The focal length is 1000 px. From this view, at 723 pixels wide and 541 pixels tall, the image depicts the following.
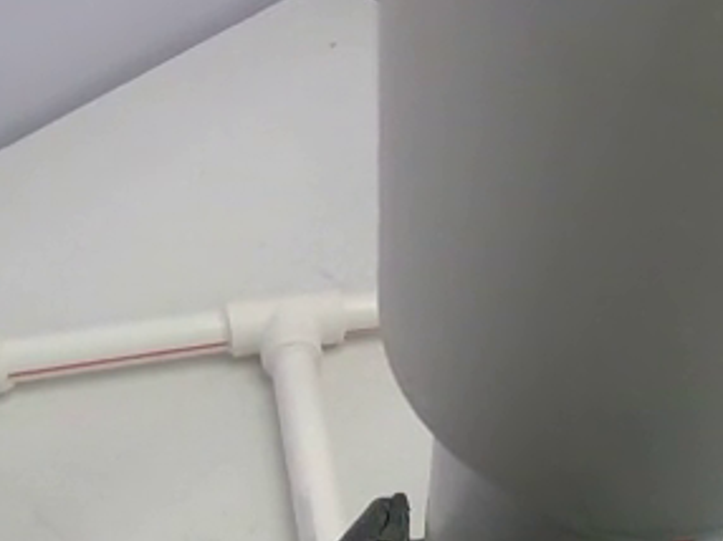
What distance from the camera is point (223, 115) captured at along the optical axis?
0.717 meters

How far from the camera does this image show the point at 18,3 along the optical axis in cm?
66.2

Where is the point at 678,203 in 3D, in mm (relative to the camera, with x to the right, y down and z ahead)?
(18, -4, 56)

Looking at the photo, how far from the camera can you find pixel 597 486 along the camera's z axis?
0.072 metres

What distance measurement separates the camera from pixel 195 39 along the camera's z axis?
775 millimetres

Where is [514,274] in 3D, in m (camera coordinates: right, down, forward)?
(0.010, 0.000, 0.065)

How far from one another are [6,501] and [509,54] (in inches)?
19.87

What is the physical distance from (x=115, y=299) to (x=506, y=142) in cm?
55.5

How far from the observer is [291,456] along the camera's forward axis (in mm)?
511

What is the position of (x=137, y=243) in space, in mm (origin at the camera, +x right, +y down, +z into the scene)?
(-128, -13, 628)

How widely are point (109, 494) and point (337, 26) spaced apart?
0.420 meters

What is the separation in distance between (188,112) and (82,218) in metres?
0.117

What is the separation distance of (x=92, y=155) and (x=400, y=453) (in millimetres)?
299

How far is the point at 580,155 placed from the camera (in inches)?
2.25

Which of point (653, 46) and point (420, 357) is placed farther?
point (420, 357)

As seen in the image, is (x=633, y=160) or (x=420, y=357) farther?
(x=420, y=357)

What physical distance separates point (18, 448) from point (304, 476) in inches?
5.79

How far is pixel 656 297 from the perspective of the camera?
0.060 metres

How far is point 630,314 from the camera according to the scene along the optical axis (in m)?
0.061

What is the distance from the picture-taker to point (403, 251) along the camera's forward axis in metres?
0.076
